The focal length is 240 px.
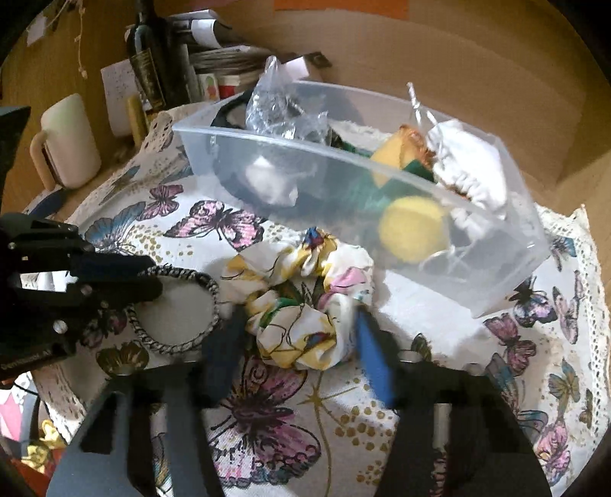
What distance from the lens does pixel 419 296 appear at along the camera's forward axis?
0.443 feet

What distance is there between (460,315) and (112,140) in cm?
54.6

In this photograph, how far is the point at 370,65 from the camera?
251 millimetres

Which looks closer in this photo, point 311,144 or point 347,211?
point 311,144

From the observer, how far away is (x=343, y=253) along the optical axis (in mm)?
134

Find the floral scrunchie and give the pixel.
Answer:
(301, 302)

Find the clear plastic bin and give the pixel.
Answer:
[508, 244]

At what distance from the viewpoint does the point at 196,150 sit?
0.154 m

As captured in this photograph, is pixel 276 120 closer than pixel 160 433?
No

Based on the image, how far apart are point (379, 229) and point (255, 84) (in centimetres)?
29.0

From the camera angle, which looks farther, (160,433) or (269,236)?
(269,236)

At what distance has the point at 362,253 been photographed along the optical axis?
0.138 m

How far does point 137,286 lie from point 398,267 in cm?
15.9

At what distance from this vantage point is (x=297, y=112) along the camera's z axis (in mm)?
141

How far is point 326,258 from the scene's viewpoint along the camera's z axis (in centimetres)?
13.3

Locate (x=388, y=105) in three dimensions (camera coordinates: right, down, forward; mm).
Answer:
(91, -150, 193)

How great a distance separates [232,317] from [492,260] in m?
0.135

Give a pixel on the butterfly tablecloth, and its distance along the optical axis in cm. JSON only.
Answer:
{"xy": [439, 306], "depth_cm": 13.0}

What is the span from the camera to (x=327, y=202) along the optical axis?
0.132 m

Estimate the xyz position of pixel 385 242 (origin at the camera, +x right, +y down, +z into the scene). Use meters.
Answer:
(0.050, -0.007, 0.132)
